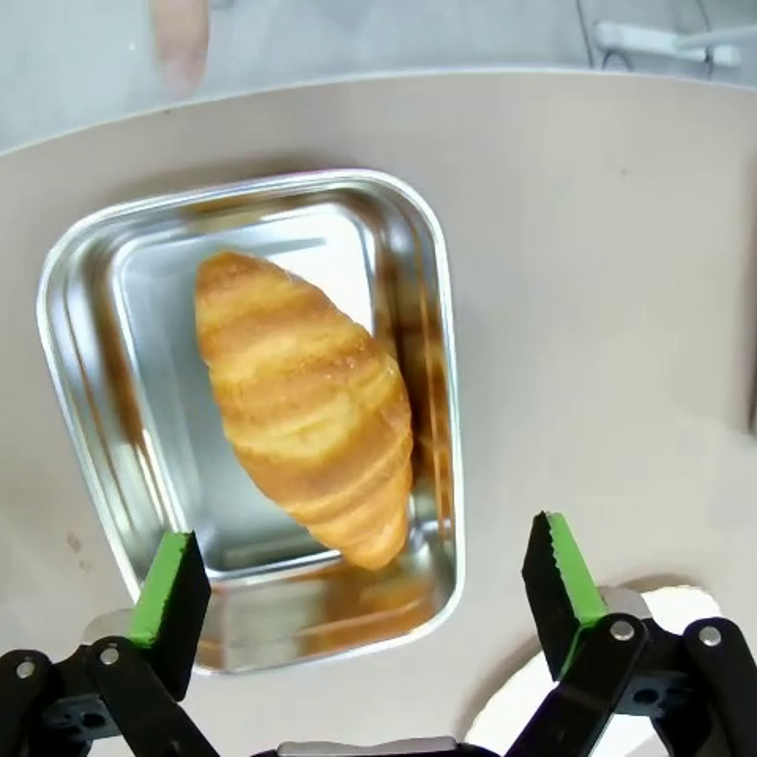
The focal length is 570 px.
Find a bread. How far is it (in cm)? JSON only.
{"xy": [309, 393], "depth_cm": 18.9}
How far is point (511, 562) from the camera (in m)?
0.290
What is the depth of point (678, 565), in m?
0.318
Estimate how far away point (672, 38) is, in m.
0.970
